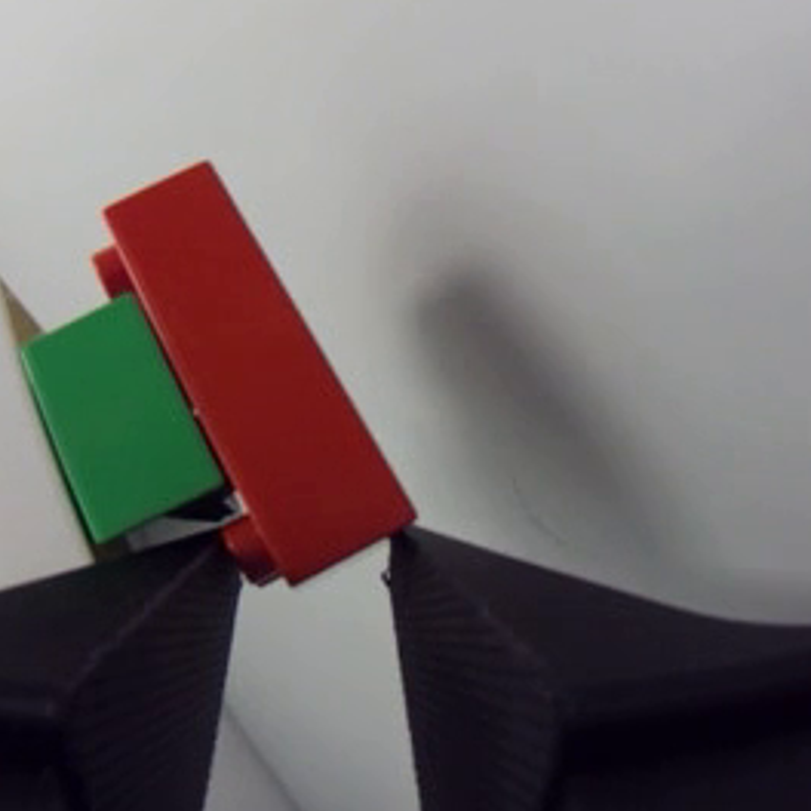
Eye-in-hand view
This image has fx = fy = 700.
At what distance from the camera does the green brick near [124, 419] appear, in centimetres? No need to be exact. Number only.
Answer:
10
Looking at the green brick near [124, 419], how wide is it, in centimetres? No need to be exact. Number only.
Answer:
2
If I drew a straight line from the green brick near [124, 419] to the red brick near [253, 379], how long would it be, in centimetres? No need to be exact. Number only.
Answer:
2
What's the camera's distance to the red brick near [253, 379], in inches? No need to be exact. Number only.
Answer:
4
